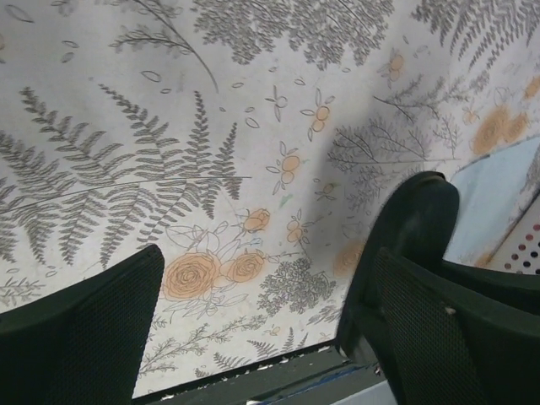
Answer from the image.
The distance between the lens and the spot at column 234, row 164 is 21.3 cm.
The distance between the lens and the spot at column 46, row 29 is 14.0 cm.
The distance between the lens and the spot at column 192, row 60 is 17.2 cm.
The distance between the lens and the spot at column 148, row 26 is 15.7 cm.
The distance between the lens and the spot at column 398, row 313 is 12.1 cm.
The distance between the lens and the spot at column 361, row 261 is 23.1 cm.
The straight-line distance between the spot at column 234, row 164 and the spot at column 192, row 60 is 6.3 cm.
